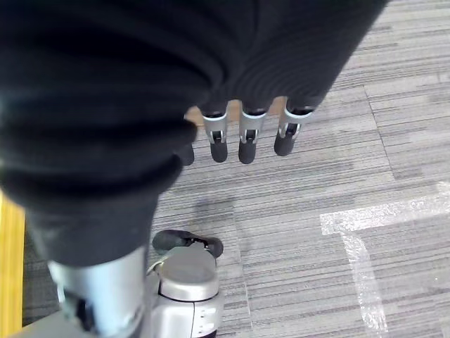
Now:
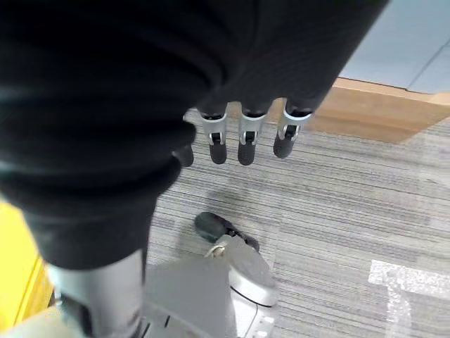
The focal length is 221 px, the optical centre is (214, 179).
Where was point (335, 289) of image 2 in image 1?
[298, 253]
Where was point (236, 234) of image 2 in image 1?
[195, 240]
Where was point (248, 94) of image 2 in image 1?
on the gripper
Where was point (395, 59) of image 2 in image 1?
hidden
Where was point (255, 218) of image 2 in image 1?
[210, 218]
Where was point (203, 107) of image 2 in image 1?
on the gripper
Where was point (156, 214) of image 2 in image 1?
hidden
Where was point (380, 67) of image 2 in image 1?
hidden
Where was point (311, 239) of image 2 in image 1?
[264, 218]
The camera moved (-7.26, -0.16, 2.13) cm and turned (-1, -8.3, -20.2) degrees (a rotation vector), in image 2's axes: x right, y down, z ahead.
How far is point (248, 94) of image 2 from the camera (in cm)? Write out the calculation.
Match in image 1: it moves with the camera, so can't triangulate
Depth by eye ≈ 10.5 cm
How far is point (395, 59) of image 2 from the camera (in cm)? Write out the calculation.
Match in image 1: hidden, so can't triangulate
Depth by eye ≈ 40.0 cm
